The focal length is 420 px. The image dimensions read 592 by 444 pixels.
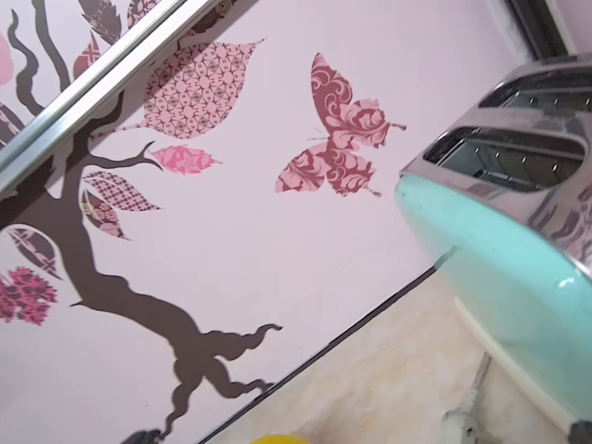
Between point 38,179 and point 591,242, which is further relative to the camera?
point 38,179

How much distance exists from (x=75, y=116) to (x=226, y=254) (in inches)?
9.09

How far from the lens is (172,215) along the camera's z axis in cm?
58.6

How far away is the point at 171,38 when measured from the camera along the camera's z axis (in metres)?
0.473

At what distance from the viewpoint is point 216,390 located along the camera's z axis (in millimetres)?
669

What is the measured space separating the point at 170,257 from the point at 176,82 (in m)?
0.217

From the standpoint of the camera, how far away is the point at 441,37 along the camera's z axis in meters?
0.496

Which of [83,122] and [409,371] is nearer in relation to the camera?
[409,371]

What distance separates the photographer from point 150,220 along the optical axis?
589 millimetres

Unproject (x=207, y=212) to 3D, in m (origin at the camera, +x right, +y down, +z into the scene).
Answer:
(-0.112, -0.013, 0.583)

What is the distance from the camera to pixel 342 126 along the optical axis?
53.8 centimetres

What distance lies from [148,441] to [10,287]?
24.86 inches

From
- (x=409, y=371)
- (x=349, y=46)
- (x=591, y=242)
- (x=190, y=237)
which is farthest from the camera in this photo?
(x=190, y=237)

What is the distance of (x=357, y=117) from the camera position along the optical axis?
1.750 feet

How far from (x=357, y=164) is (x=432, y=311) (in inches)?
7.97

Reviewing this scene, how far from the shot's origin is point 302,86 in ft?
1.720

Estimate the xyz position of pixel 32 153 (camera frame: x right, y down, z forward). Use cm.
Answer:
(-28.8, -7.2, 52.2)

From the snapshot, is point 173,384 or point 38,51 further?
point 173,384

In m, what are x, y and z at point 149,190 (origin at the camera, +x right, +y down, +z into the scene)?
(-0.182, -0.038, 0.575)

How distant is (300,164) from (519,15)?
0.320 meters

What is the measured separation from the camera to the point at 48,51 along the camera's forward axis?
1.668ft

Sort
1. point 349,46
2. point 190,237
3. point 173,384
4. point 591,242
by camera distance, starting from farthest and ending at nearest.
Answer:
point 173,384 > point 190,237 > point 349,46 > point 591,242

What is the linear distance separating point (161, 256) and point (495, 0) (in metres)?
0.532
